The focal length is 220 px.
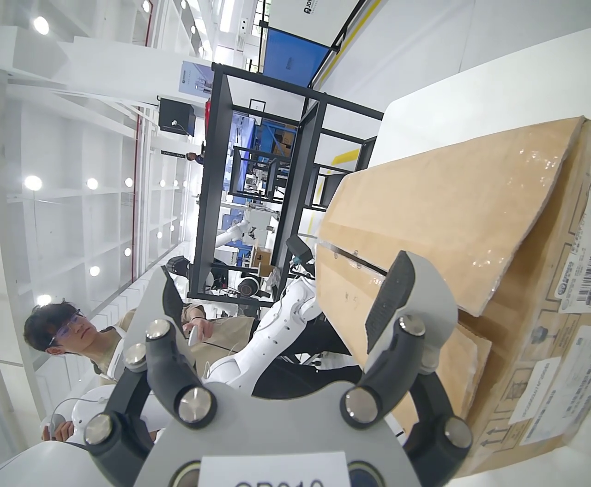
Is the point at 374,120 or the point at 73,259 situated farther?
the point at 73,259

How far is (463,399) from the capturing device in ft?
0.402

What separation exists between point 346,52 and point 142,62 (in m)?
2.831

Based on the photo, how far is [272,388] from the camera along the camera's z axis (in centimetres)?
78.0

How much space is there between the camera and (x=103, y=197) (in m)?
4.434

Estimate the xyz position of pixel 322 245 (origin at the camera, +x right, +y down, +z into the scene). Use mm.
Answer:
(59, 6, 402)

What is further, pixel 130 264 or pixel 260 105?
pixel 130 264

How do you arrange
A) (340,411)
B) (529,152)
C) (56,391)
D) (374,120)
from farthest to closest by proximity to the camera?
(56,391) > (374,120) > (529,152) > (340,411)

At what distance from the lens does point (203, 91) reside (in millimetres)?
3279

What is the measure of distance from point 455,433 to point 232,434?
6.6 centimetres

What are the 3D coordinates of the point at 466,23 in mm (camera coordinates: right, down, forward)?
(934, -1160, 1023)

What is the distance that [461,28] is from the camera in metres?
1.053

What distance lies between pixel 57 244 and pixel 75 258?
453mm

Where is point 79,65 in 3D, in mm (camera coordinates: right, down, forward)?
(-2954, -2533, 2844)

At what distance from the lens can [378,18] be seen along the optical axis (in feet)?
6.357

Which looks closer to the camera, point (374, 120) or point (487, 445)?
point (487, 445)

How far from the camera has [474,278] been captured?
0.128 meters

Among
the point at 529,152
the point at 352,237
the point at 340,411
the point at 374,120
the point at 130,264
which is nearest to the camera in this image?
the point at 340,411

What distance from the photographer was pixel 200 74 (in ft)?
10.486

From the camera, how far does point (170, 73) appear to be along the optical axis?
122.77 inches

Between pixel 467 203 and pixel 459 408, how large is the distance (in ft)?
0.430

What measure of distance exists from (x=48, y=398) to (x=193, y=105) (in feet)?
16.351

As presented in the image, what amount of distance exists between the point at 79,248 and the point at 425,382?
554.9 cm
